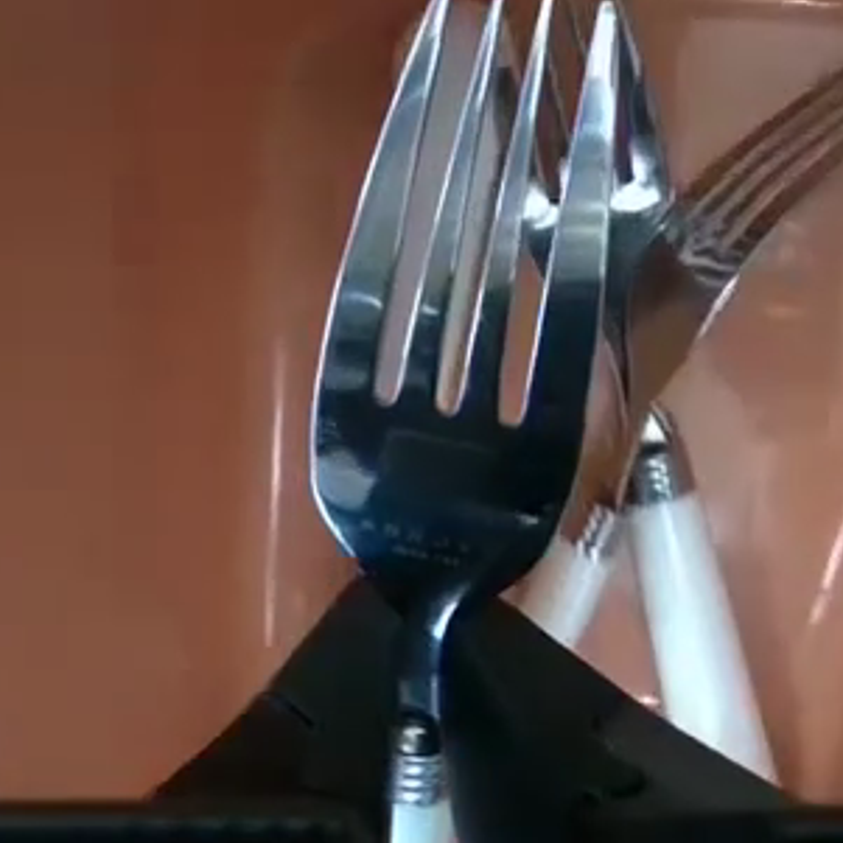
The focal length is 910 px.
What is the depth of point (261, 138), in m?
0.15
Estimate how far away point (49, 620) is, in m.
0.12
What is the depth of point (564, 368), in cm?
9.4
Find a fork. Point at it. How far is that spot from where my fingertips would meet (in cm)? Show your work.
Where the fingertips would meet: pixel (426, 623), depth ≈ 11.0 cm
Fork: pixel (438, 483), depth ≈ 9.4 cm
Forward = object depth - fingertip depth = 9.4 - 11.0 = -1.6 cm
Right of the fingertips ≈ 0.0 cm
Down from the fingertips ≈ -1.7 cm
Distance = √(forward² + right² + down²) = √((-1.6)² + 0.0² + (-1.7)²) = 2.3 cm
